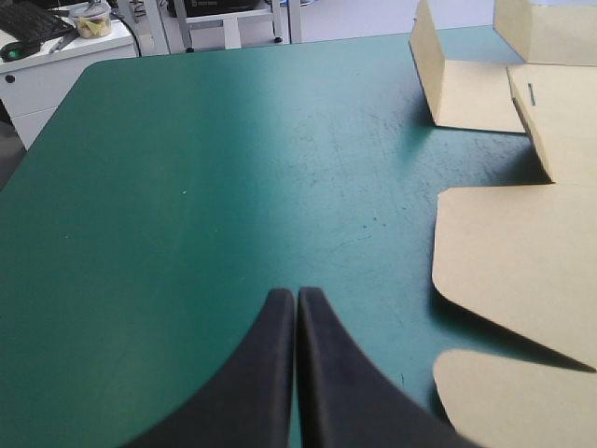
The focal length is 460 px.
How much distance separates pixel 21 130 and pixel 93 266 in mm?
1207

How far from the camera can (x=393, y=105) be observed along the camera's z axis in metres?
0.552

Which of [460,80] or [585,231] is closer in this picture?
[585,231]

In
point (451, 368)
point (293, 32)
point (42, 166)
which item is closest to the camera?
point (451, 368)

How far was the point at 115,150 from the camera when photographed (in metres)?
0.511

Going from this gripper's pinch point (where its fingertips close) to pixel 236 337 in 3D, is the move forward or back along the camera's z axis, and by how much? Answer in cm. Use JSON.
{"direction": "forward", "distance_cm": 20.1}

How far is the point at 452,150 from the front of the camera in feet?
1.558

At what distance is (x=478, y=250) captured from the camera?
0.366m

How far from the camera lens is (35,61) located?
1.258 metres

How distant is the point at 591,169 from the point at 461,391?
0.276 metres

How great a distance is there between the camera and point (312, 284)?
35.2 cm

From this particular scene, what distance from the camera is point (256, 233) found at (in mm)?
398

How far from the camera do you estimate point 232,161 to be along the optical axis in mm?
482

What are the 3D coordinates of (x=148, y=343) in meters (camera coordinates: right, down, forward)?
(-0.101, 0.099, 0.321)

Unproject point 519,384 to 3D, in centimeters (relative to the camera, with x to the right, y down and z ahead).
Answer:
(13.6, 11.1, 28.3)

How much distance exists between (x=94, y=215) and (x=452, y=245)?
1.042 feet

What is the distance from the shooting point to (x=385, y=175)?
45.0 cm

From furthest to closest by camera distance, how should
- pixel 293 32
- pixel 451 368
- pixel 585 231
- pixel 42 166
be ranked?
pixel 293 32, pixel 42 166, pixel 585 231, pixel 451 368

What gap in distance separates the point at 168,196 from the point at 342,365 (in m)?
0.387

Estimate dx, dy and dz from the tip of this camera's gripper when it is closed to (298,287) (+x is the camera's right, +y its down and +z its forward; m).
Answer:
(0.002, 0.035, 0.231)

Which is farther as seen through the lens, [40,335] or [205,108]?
[205,108]

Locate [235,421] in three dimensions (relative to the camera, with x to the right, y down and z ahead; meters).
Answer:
(-0.008, 0.030, 0.063)

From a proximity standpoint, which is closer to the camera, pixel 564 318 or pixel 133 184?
pixel 564 318

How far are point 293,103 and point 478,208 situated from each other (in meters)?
0.265

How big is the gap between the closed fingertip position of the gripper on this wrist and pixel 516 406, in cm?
21.9

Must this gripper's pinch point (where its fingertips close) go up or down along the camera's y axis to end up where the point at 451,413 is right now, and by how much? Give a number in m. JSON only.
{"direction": "down", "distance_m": 0.092}

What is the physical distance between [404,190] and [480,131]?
0.451 feet
